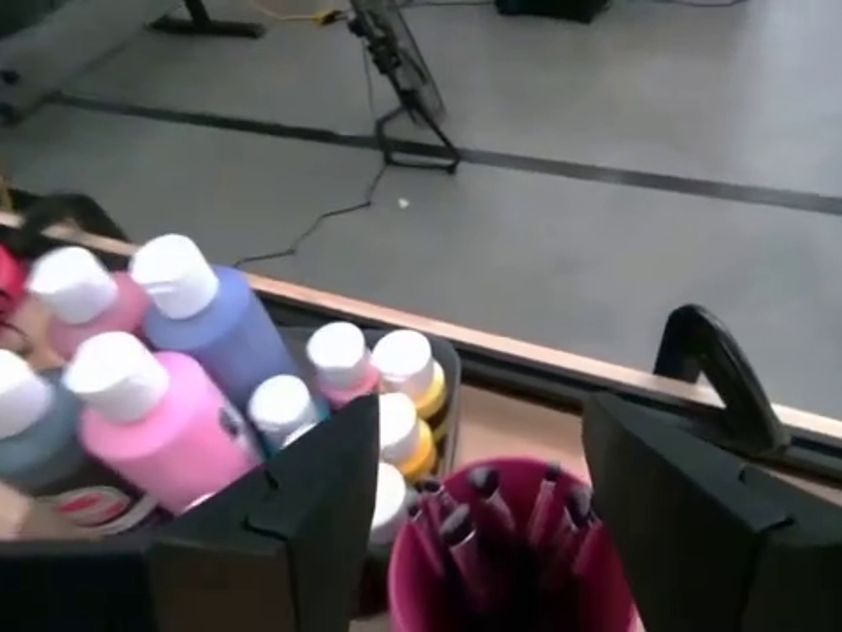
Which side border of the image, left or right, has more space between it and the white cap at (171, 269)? right
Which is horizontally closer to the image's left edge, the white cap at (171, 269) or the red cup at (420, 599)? the white cap
